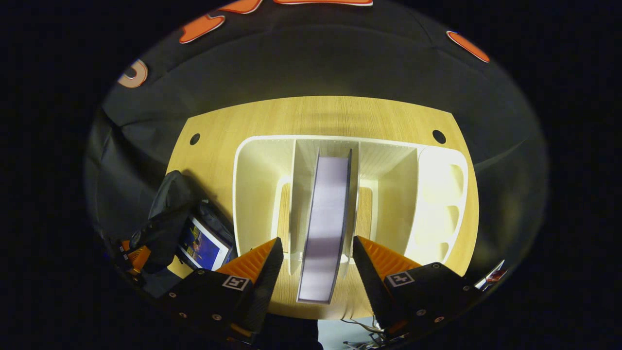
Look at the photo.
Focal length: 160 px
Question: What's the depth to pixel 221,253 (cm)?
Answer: 28.9 cm

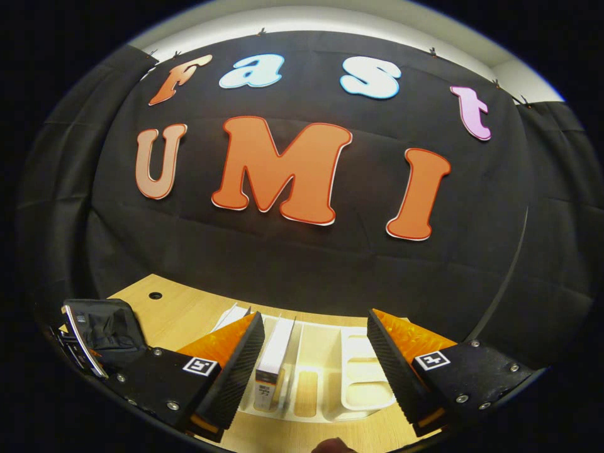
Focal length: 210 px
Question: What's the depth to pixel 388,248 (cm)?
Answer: 54.2 cm

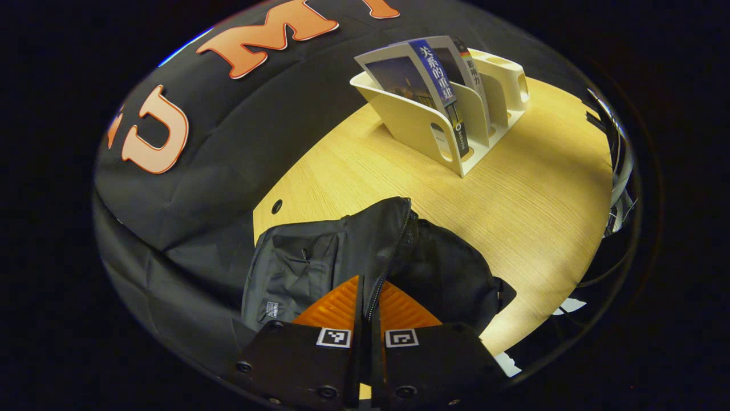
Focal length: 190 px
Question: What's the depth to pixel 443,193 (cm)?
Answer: 27.3 cm

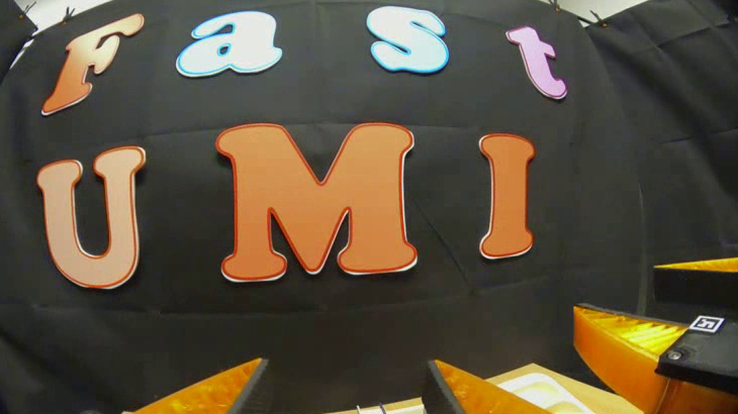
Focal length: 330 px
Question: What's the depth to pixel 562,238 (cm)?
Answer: 73.5 cm

